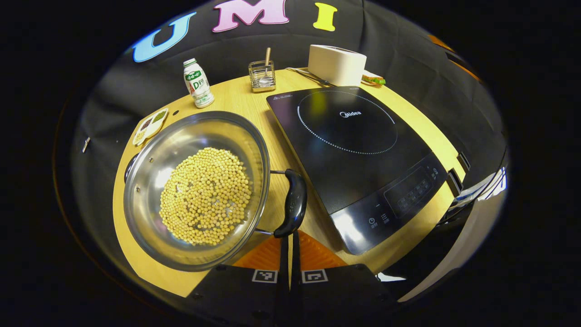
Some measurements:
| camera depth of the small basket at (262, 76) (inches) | 14.2 |
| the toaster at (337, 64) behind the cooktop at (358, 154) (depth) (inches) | 5.4 |
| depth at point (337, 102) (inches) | 10.4 |
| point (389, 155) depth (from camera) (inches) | 7.3 |
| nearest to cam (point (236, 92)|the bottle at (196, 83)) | bottle at (196, 83) |
